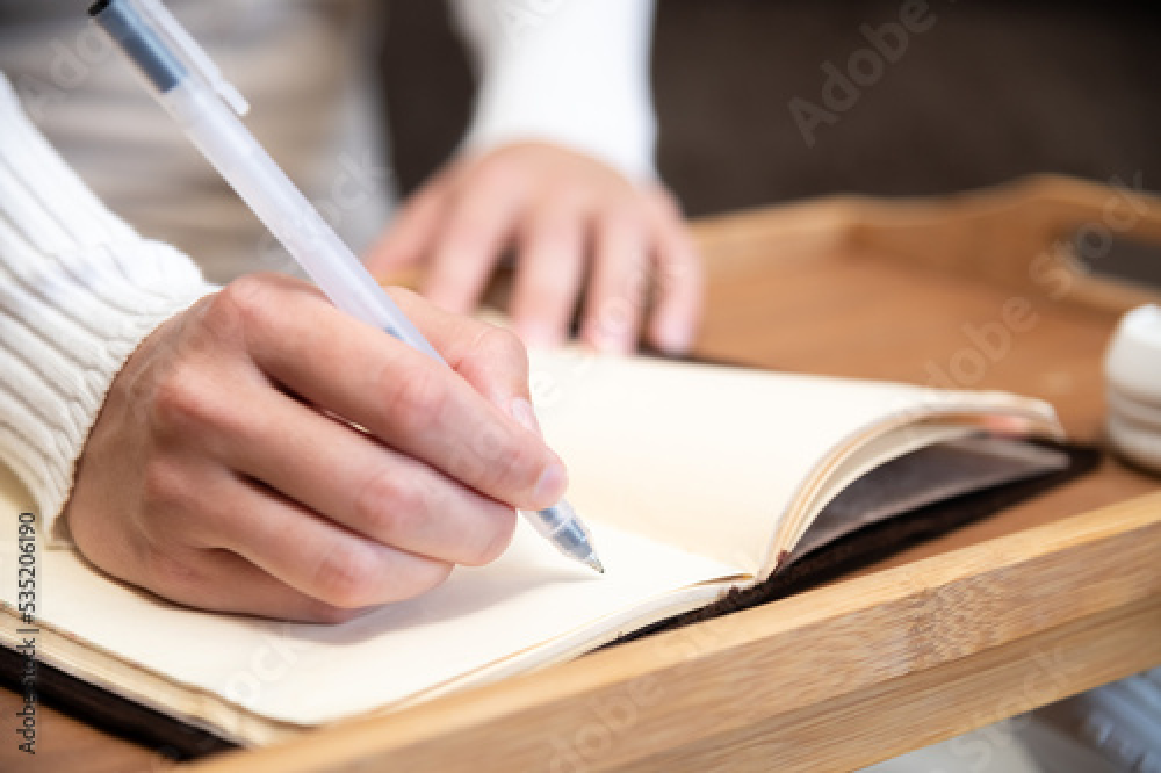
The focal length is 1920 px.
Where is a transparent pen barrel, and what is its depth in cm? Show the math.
Location: (286, 210)
Edges: (175, 87), (437, 358)
Size in pixels = √((437 − 175)² + (358 − 87)²) = 377 px
Real size ≈ 7.8 cm
Depth = focal length × real size / size in pixels = 1920 × 7.8 / 377 = 39.7 cm
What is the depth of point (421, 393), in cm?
37.3
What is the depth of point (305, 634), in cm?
39.5
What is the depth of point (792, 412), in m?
0.475
